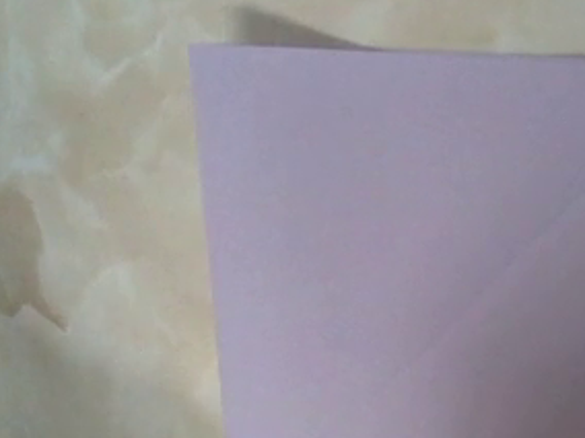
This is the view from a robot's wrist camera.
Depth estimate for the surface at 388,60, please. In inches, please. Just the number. 3.2
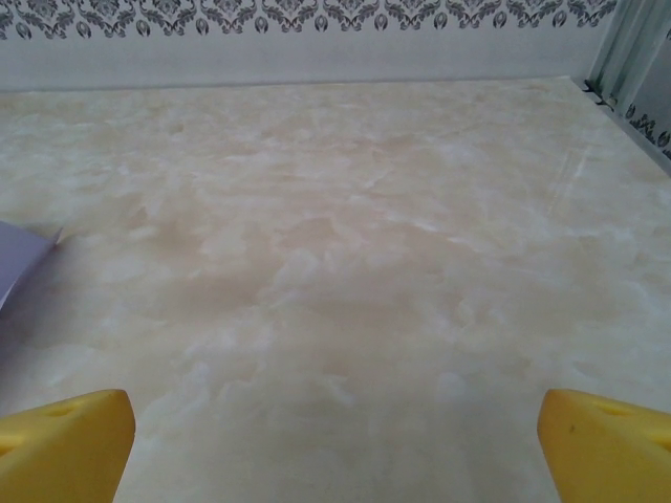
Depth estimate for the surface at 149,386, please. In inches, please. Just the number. 7.2
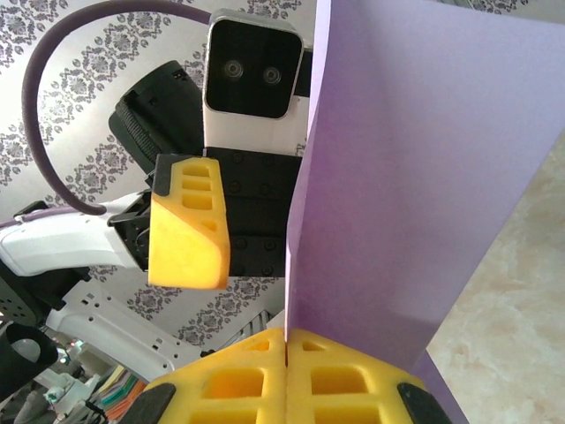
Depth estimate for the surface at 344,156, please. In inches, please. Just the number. 3.6
